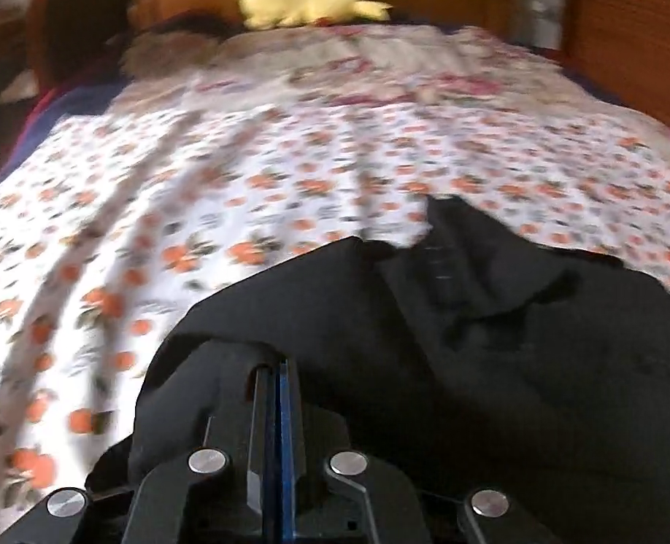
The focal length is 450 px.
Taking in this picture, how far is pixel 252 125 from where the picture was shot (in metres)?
0.720

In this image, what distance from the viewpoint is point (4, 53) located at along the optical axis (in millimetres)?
1109

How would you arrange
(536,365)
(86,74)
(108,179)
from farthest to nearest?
1. (86,74)
2. (108,179)
3. (536,365)

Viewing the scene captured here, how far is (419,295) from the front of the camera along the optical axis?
37.5 centimetres

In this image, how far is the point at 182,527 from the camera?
0.059m

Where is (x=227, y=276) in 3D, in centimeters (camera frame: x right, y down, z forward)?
(-10.0, 0.4, 41.1)

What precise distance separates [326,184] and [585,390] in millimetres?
394

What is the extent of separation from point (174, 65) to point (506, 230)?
102.3 cm

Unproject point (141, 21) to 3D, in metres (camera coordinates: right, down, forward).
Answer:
(-0.675, -0.913, 1.334)

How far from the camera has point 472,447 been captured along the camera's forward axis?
0.274 metres

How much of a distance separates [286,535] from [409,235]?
17.30 inches

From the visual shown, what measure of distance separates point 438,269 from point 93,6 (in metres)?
1.211

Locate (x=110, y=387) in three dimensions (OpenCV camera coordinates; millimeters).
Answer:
(-165, 88, 298)

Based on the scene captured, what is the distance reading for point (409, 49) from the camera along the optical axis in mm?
1177

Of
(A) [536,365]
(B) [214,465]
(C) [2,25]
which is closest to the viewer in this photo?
(B) [214,465]

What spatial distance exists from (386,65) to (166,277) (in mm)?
960

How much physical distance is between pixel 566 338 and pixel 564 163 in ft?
1.467

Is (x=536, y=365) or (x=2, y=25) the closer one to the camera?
(x=536, y=365)

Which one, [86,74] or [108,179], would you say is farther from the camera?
[86,74]

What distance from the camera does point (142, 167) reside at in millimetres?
564

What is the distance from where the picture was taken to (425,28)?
4.196 ft

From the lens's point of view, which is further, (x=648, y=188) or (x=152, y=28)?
(x=152, y=28)

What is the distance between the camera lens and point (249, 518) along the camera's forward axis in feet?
0.221
